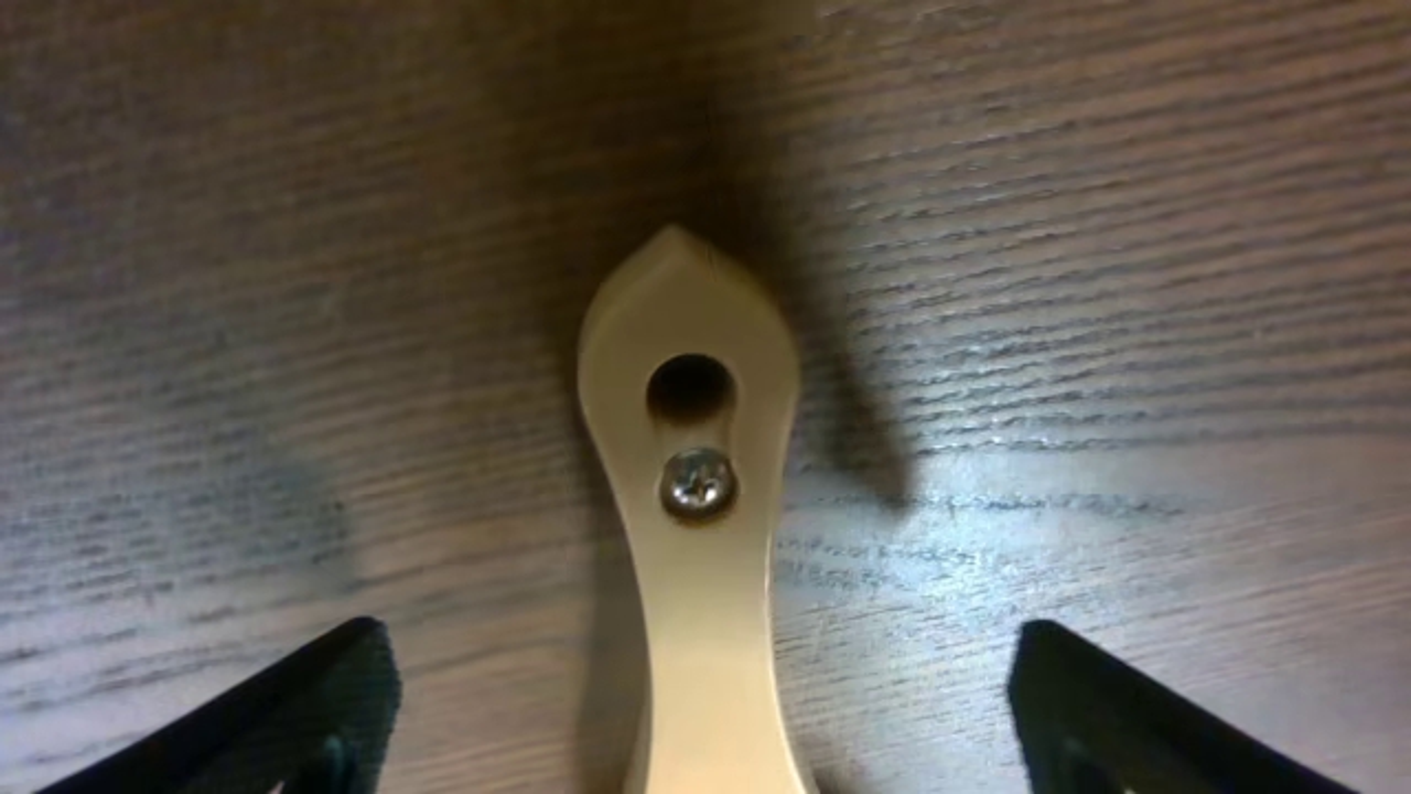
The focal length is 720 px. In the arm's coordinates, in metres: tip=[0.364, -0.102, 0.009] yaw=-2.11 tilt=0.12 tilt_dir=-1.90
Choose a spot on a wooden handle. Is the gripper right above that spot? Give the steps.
Wooden handle: pixel (688, 356)
Going straight down, the gripper lands at: (695, 645)
Offset right in the image ≈ 0.000 m
Offset up in the image ≈ 0.039 m
Image right, in the arm's axes = (cos(yaw), sin(yaw)) = (cos(-2.11), sin(-2.11)) = (-0.513, -0.858)
Image up, in the arm's axes = (-sin(yaw), cos(yaw)) = (0.858, -0.513)
Move = offset right × image right + offset up × image up = 0.000 × (-0.513, -0.858) + 0.039 × (0.858, -0.513) = (0.033, -0.020) m
Goal = tip + move = (0.364, -0.102) + (0.033, -0.020) = (0.397, -0.122) m
Length of the move = √(0.033² + (-0.020)²) = 0.039 m
Lined up (within 0.02 m)? 0.039 ≥ 0.02, so no
